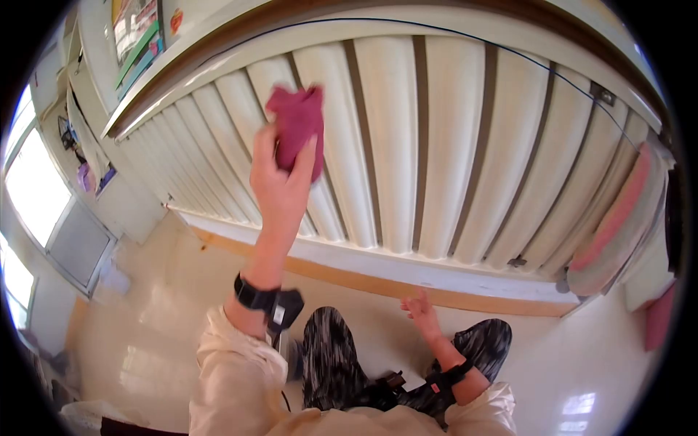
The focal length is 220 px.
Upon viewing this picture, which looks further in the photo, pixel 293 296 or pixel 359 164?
pixel 359 164

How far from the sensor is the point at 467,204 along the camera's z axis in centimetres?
34.7

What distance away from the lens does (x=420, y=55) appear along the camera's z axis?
0.196 m

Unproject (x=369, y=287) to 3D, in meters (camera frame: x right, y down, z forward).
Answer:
(0.108, 0.266, 0.854)

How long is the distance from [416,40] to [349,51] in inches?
3.34

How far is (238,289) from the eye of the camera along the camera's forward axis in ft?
0.860

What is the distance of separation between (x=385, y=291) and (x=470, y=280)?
33.0 cm

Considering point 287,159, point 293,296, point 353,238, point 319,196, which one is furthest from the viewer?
point 353,238

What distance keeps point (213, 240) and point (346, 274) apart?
1104mm

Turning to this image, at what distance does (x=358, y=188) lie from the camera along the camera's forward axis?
1.343 feet

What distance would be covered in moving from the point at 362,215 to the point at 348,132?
7.80 inches

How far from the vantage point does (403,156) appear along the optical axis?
1.052ft

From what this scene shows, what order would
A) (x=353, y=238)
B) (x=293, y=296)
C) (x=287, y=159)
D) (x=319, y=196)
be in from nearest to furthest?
(x=287, y=159), (x=293, y=296), (x=319, y=196), (x=353, y=238)

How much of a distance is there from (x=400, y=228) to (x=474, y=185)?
19.0 centimetres

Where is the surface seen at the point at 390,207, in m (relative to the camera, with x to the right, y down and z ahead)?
(0.094, -0.024, 0.421)

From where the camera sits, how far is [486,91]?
0.194m

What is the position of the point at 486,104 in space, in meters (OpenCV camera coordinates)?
(0.179, -0.144, 0.207)

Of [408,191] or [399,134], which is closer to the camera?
[399,134]

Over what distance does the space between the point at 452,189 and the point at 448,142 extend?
3.43 inches

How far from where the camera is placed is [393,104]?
0.852ft

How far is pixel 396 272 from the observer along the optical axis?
2.805 feet

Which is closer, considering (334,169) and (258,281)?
(258,281)

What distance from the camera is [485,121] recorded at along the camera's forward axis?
226 millimetres
